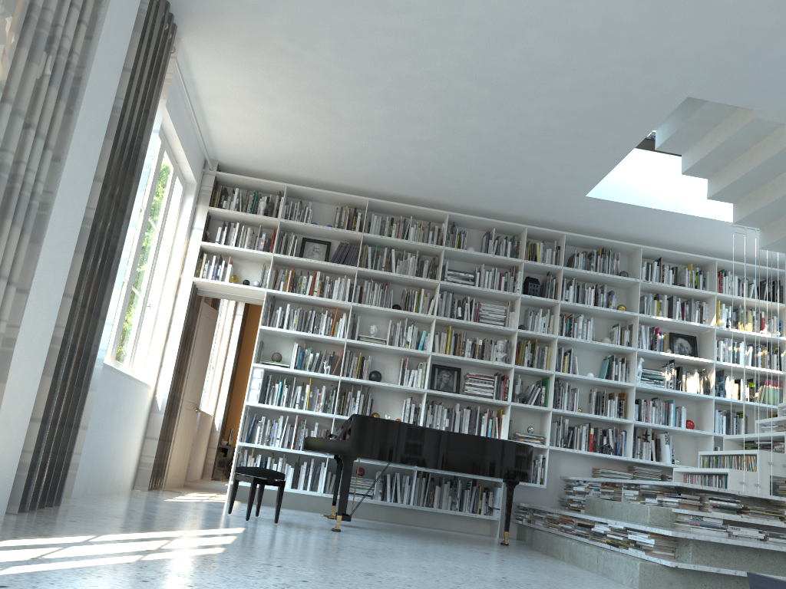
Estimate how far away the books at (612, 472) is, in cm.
682.5
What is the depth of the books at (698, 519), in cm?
460.2
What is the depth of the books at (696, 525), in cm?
459.0
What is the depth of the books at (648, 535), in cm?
415.7
